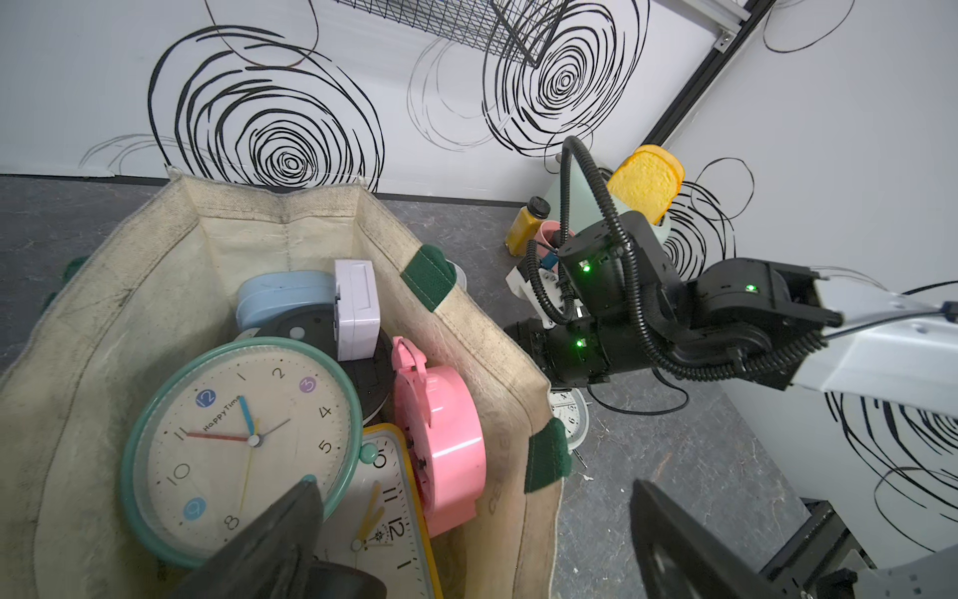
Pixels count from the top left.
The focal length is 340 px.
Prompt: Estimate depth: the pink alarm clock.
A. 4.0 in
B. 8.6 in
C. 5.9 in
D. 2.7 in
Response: B

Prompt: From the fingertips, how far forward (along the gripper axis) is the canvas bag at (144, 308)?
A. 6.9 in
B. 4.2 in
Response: B

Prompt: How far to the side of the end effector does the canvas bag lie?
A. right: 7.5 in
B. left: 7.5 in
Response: B

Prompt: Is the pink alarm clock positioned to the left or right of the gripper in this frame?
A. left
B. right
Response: A

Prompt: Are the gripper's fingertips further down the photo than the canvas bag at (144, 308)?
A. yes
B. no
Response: A

